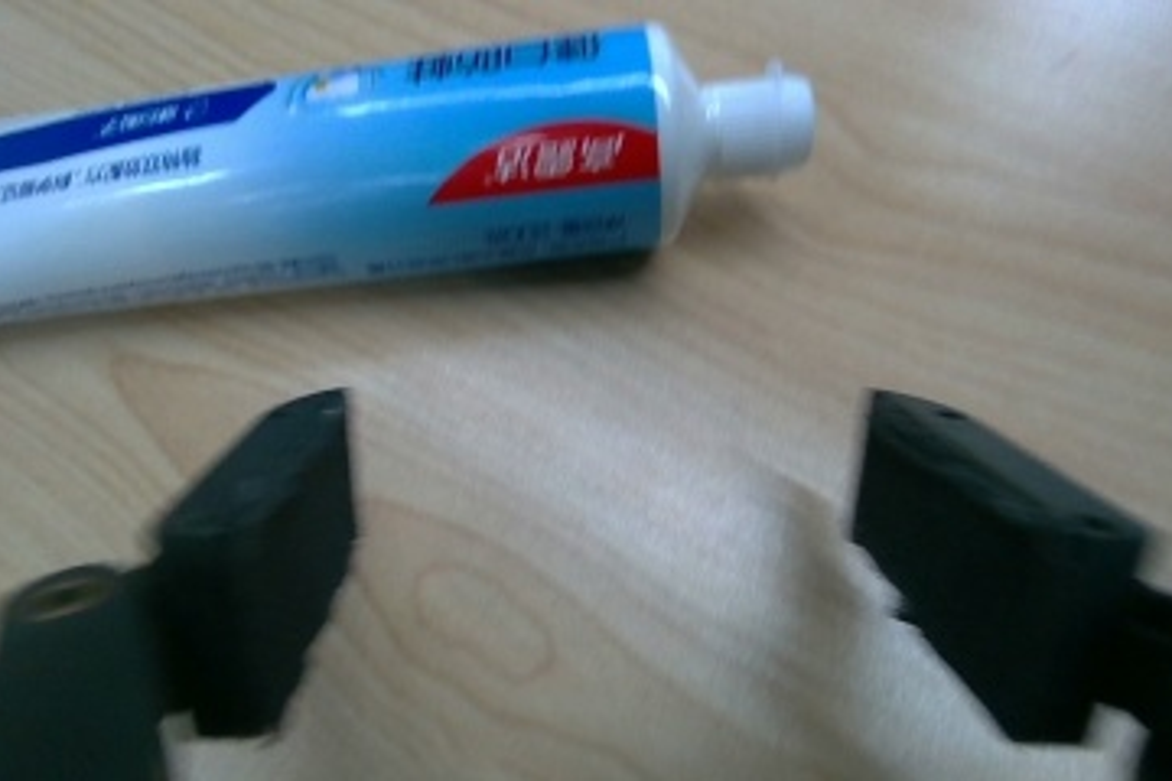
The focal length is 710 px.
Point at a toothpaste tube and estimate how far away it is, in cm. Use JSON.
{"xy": [522, 151], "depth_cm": 11.3}
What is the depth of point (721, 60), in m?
0.161
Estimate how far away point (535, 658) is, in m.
0.111
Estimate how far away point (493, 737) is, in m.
0.106
